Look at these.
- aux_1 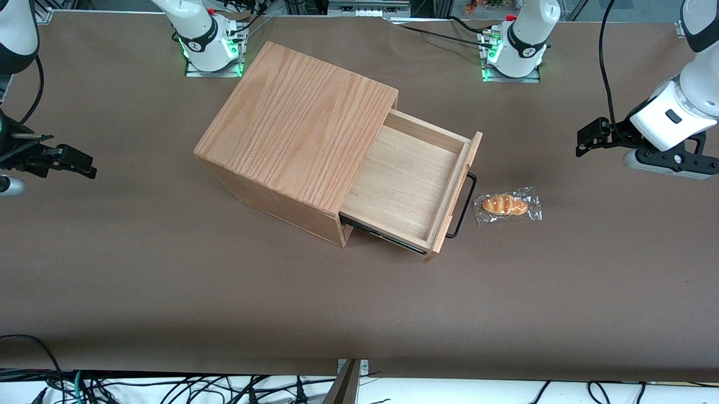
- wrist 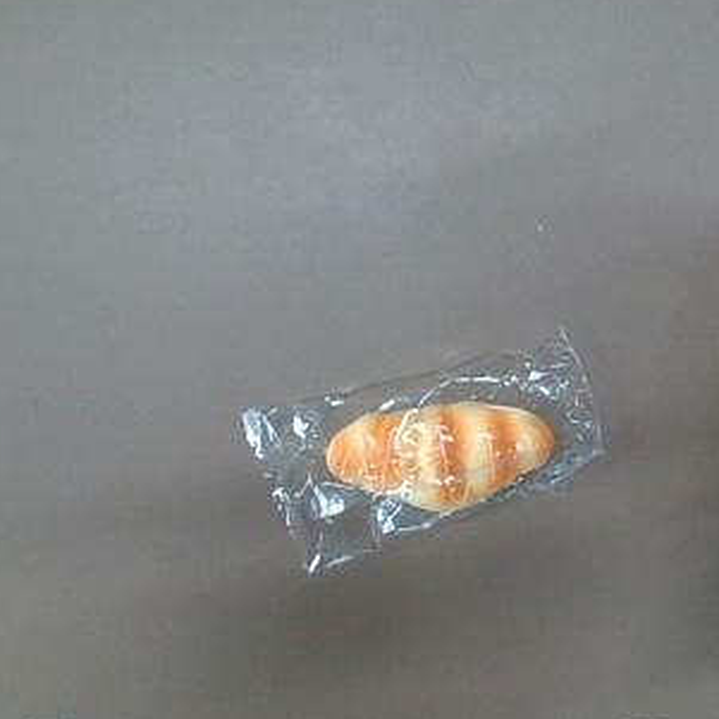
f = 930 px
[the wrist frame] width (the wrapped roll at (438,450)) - 62 mm.
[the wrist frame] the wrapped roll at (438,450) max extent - 130 mm.
